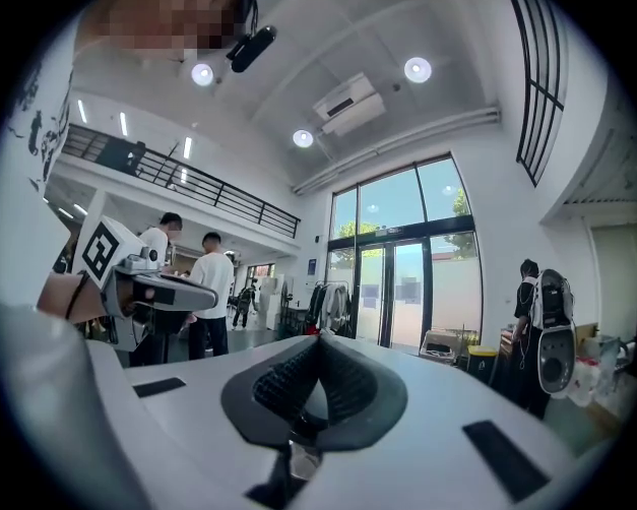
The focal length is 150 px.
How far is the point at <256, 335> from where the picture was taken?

12.5 ft

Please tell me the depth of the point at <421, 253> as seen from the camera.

10.2 ft

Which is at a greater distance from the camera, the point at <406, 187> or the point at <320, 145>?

the point at <320, 145>

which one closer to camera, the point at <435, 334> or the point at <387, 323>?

the point at <435, 334>

